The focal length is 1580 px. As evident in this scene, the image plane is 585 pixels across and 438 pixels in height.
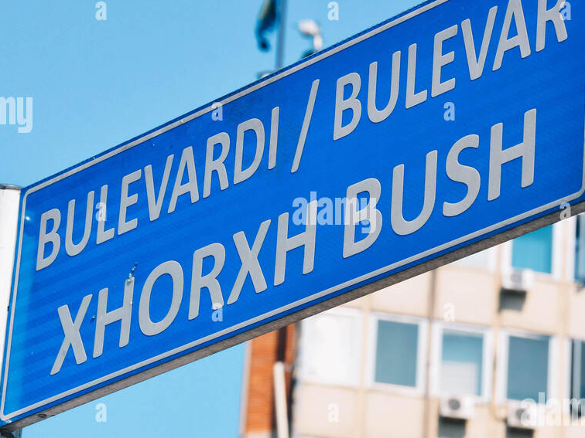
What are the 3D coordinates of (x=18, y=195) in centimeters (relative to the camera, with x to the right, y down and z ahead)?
(-67, -6, 389)

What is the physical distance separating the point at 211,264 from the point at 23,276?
541 mm

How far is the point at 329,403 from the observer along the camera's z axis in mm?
23710

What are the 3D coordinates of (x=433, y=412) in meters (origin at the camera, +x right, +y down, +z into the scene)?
(2.15, 2.95, 23.90)

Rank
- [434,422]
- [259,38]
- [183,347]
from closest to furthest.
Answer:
[183,347] → [434,422] → [259,38]

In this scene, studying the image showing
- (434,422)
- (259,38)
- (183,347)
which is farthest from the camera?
(259,38)

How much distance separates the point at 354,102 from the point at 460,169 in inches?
15.4

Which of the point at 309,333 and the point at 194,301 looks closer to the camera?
the point at 194,301

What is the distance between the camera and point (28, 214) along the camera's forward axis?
3.87m

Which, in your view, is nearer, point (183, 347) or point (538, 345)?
point (183, 347)

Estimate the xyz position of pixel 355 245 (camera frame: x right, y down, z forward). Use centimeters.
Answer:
(13, 5, 327)

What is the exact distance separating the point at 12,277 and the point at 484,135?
1267 mm

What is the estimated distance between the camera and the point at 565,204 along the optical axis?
294cm

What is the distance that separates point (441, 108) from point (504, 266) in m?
21.8

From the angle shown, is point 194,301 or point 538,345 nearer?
point 194,301

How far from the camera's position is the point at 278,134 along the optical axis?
3588 millimetres

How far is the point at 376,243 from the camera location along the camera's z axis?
3244 millimetres

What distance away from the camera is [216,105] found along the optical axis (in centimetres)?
375

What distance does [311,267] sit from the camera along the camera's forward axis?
333cm

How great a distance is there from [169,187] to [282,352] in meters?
20.8

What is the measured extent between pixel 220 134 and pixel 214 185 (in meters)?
0.14

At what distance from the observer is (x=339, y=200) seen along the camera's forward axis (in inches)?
134

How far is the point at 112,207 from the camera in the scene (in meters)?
3.77
